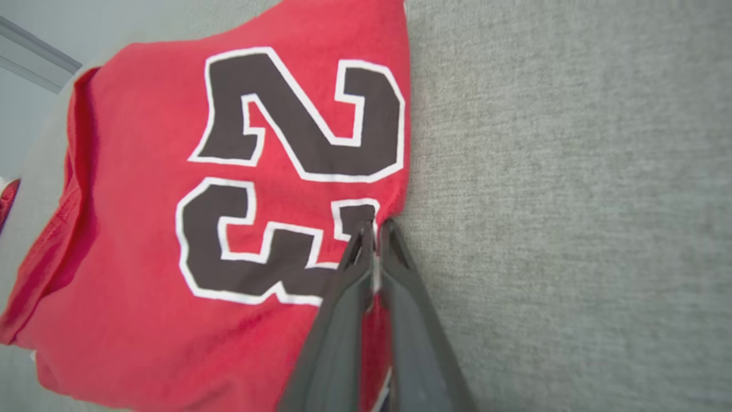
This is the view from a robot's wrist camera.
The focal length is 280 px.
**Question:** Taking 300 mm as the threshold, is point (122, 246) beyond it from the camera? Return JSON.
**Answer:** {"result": false}

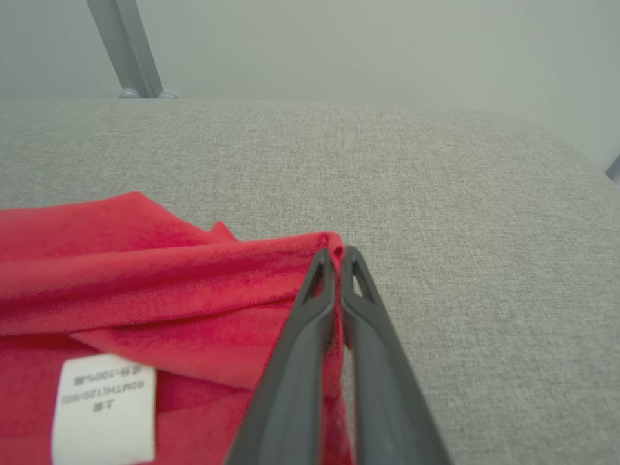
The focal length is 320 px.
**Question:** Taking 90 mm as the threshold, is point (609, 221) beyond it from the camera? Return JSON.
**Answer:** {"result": true}

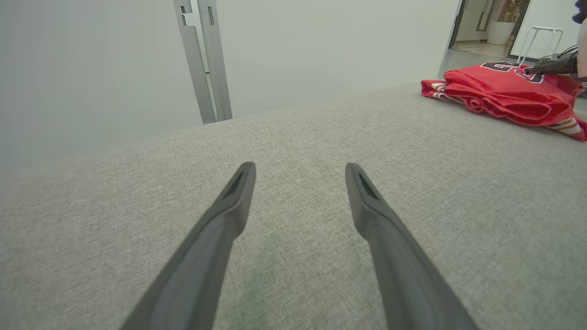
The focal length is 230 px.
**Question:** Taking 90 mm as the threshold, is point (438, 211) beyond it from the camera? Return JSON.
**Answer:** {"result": true}

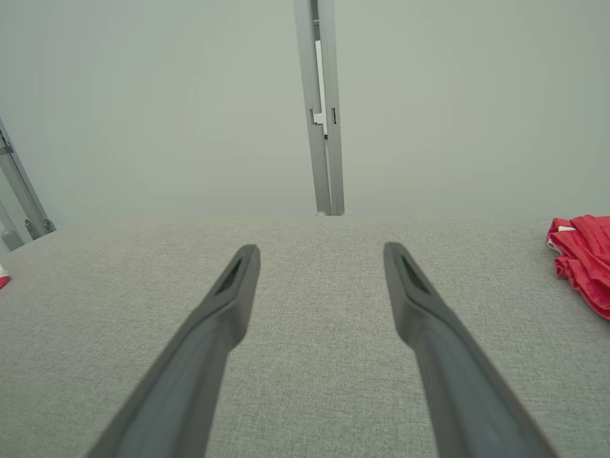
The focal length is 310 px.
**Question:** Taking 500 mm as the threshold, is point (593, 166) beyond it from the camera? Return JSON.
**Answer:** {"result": true}

